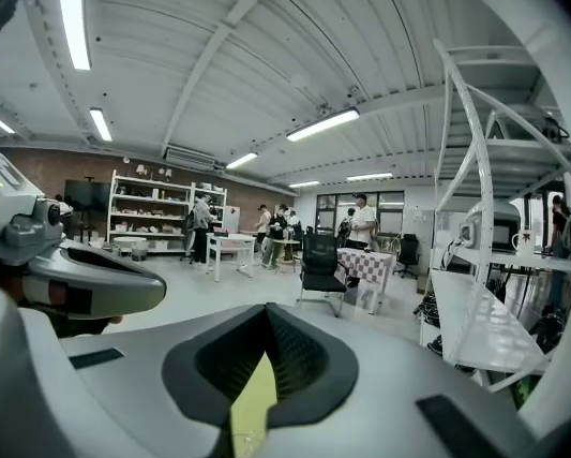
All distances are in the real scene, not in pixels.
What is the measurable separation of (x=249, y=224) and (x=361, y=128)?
4.133 metres

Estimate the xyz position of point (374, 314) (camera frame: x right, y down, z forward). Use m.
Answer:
(1.170, 1.105, 1.867)

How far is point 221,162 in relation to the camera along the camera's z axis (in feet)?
13.762

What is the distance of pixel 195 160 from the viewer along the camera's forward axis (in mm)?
3503

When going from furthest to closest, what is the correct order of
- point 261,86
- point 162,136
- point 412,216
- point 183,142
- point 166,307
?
point 412,216 > point 183,142 > point 162,136 > point 261,86 > point 166,307

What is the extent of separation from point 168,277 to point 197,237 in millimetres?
926

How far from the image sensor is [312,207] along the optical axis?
203.86 inches

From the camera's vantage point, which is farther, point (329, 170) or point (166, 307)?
point (329, 170)

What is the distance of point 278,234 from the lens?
369.6cm

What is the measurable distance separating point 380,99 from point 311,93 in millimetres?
932

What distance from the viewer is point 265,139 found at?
3.170 meters

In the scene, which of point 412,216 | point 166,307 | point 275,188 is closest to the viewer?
point 166,307

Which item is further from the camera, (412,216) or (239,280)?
(412,216)

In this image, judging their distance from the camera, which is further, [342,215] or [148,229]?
[342,215]

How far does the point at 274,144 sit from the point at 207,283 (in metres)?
2.917

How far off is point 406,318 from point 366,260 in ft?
3.171

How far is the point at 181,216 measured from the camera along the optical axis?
366.7 cm

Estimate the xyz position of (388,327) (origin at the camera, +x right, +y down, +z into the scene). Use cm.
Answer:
(119.7, 112.0, 156.2)

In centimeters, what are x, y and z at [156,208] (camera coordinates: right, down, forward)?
(-322.5, -50.7, 332.9)

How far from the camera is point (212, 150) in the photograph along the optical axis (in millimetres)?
3638

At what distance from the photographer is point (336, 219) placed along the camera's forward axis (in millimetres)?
5036

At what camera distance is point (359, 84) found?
1.522 metres

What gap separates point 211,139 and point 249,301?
3349 mm
